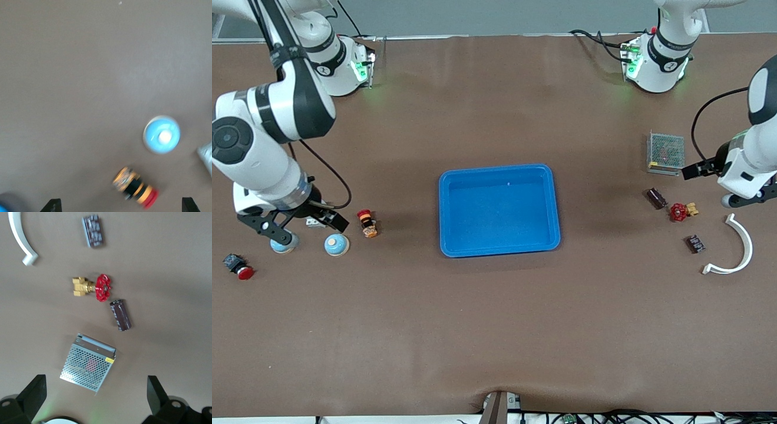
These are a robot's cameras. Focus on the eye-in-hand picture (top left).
Q: Horizontal alignment with the blue bell near column 162, row 135 requires moving which way, left or right? Reply in plain English.
A: For the blue bell near column 162, row 135, it's right.
Q: Would a 72 millimeters advance of the TCP along its approach vector fall short of the blue bell near column 162, row 135?
A: Yep
Q: What's the vertical misalignment between the gripper heading and the blue bell near column 162, row 135, seen in the wrist cam? Reply in plain English.
A: Looks like 27 millimeters up.
